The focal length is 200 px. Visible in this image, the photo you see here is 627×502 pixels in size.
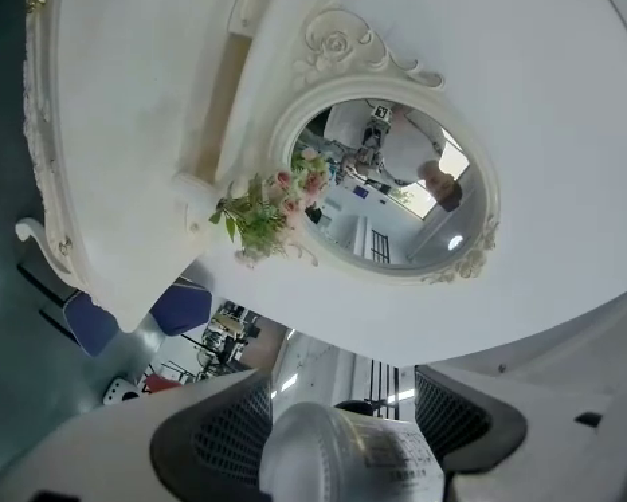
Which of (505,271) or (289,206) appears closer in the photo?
(289,206)

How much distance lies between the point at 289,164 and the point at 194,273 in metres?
0.761

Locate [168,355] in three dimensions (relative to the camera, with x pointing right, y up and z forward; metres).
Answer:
(-2.709, -1.806, 3.084)

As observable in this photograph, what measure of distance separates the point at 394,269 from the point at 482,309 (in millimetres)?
454

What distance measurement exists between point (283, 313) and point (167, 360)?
364.4cm

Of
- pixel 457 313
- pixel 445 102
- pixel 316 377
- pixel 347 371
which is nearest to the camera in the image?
pixel 445 102

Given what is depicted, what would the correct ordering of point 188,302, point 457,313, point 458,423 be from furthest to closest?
point 188,302
point 457,313
point 458,423

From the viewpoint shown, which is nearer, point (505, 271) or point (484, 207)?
point (484, 207)

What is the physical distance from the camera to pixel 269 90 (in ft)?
1.340

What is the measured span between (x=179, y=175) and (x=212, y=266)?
1.744 ft

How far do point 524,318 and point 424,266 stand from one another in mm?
657

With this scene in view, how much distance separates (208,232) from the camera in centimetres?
53.4

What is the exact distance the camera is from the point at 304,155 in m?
0.598

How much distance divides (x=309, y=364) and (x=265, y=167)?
434.3 centimetres

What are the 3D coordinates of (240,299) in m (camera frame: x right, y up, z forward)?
(-0.377, -0.246, 1.011)

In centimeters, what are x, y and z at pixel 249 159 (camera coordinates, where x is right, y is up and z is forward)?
(-16.8, 23.8, 50.6)

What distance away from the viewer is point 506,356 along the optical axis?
8.973 ft

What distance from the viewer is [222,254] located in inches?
31.28

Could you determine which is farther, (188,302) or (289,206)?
(188,302)

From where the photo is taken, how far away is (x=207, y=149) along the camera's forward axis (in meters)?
0.463

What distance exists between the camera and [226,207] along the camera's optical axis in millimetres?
439

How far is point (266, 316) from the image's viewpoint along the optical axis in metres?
1.066

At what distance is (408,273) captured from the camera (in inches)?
23.97
